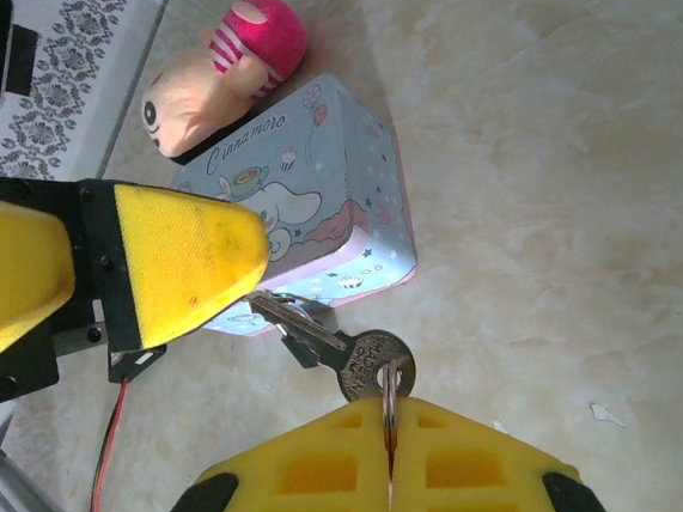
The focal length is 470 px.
- Pulling the plush toy toward the side edge of the photo it's closest to: left or right?
A) right
B) left
- B
- To centre the plush toy in view, should the wrist camera pan left or right?
A) right
B) left
- B
